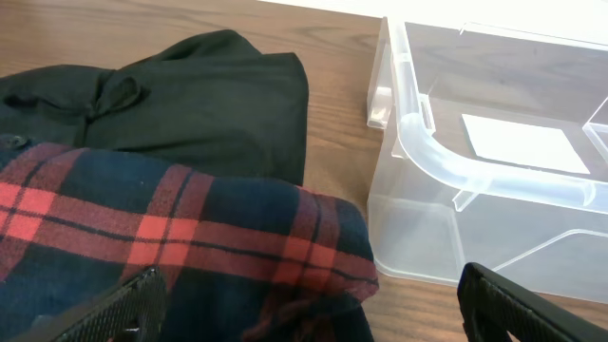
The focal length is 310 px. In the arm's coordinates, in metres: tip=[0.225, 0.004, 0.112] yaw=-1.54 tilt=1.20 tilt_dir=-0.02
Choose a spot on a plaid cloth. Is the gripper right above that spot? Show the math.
Plaid cloth: at (256, 243)
Where the gripper would land: (285, 340)
Offset right in the image ≈ -0.019 m
Offset up in the image ≈ 0.046 m
Image right, in the arm's axes = (cos(yaw), sin(yaw)) = (cos(-1.54), sin(-1.54)) = (0.031, -1.000)
Image up, in the arm's axes = (-sin(yaw), cos(yaw)) = (1.000, 0.031)
Move = offset right × image right + offset up × image up = -0.019 × (0.031, -1.000) + 0.046 × (1.000, 0.031) = (0.045, 0.020) m
New position = tip + move = (0.225, 0.004) + (0.045, 0.020) = (0.270, 0.024) m
Distance to move = √(0.045² + 0.020²) = 0.049 m
Lined up (within 0.02 m)? 0.049 ≥ 0.02, so no
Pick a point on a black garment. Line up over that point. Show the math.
Black garment: at (201, 107)
Where the gripper would land: (285, 340)
Offset right in the image ≈ -0.076 m
Offset up in the image ≈ 0.166 m
Image right, in the arm's axes = (cos(yaw), sin(yaw)) = (cos(-1.54), sin(-1.54)) = (0.031, -1.000)
Image up, in the arm's axes = (-sin(yaw), cos(yaw)) = (1.000, 0.031)
Move = offset right × image right + offset up × image up = -0.076 × (0.031, -1.000) + 0.166 × (1.000, 0.031) = (0.164, 0.081) m
New position = tip + move = (0.225, 0.004) + (0.164, 0.081) = (0.389, 0.085) m
Distance to move = √(0.164² + 0.081²) = 0.183 m
Lined up before the move (within 0.02 m)? 0.183 ≥ 0.02, so no
